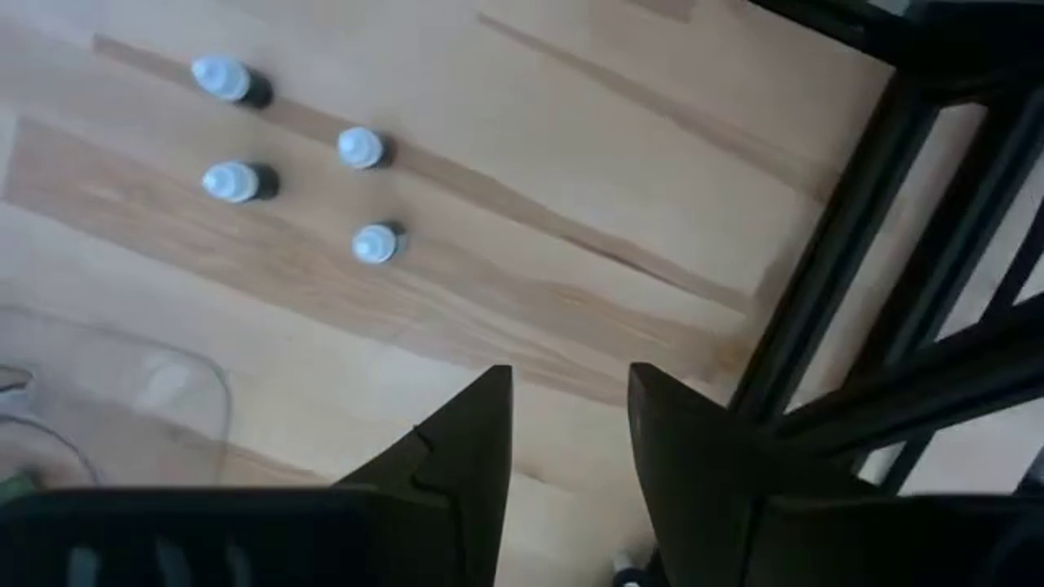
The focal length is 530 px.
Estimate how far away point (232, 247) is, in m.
0.28
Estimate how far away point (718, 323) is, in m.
0.29
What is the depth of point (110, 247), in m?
0.28
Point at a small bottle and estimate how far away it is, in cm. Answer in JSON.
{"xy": [240, 181], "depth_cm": 24.0}
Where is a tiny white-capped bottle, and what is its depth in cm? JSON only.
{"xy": [379, 242], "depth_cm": 24.2}
